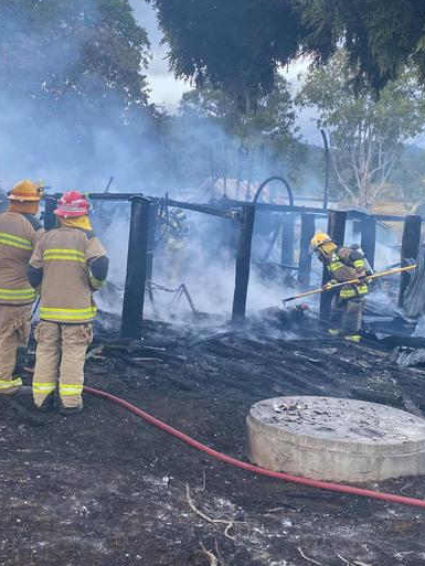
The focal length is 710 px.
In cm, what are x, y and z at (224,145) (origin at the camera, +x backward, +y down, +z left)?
(-3179, -622, -55)

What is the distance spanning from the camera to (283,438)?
534cm

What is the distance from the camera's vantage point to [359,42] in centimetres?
711

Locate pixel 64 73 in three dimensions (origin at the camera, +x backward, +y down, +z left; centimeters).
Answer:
(-2871, -866, 612)

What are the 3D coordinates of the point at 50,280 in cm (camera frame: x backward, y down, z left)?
(-627, -2, 143)

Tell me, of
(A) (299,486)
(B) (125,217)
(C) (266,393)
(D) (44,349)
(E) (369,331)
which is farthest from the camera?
(B) (125,217)

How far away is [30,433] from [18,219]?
207 centimetres

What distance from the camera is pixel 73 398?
6.31 metres

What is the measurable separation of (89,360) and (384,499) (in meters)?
4.34

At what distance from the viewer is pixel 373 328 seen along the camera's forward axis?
506 inches

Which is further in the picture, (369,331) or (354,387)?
(369,331)

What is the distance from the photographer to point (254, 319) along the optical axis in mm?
12201

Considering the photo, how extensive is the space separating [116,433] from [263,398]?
2.17m

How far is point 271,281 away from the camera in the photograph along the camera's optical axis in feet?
55.3

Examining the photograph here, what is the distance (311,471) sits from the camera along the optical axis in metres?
5.26

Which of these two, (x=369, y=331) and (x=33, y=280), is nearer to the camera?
(x=33, y=280)

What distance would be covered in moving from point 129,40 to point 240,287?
21.8m

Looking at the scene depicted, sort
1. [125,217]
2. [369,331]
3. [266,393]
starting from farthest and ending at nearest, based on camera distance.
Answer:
[125,217], [369,331], [266,393]

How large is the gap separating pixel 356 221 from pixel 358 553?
14471 mm

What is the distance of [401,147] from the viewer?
1344 inches

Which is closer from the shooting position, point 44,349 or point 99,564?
point 99,564

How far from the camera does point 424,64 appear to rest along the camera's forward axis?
5.95 m

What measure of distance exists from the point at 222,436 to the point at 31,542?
2533 millimetres
